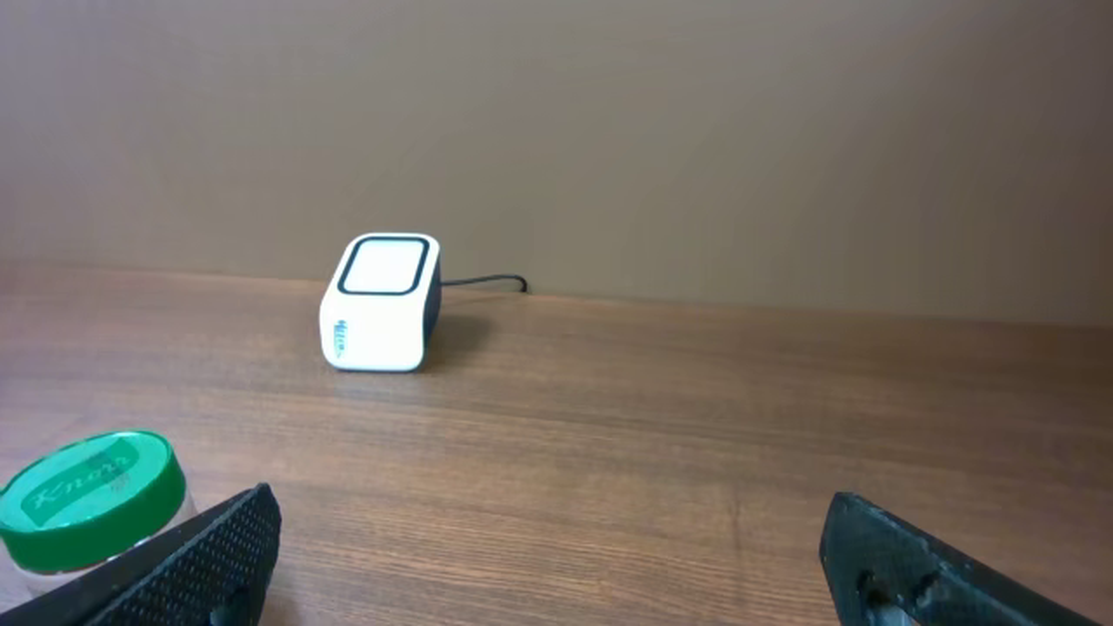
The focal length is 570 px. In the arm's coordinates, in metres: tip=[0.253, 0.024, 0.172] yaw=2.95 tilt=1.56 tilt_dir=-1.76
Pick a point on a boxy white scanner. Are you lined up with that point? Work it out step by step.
Boxy white scanner: at (379, 303)
Spot straight below the gripper: below the picture
Error right in the picture: about -0.147 m
Error up in the picture: about 0.364 m
Picture right, in the arm's axes = (cos(yaw), sin(yaw)) = (cos(2.95), sin(2.95)) = (-0.982, 0.190)
Picture up, in the arm's axes = (-sin(yaw), cos(yaw)) = (-0.190, -0.982)
Move = error right * picture right + error up * picture up = -0.147 * (-0.982, 0.190) + 0.364 * (-0.190, -0.982) = (0.075, -0.385) m
Target = tip + move = (0.253, 0.024) + (0.075, -0.385) = (0.328, -0.361) m
Distance to move = sqrt(0.075^2 + (-0.385)^2) = 0.392 m
Lined up (within 0.02 m)? 0.392 >= 0.02, so no
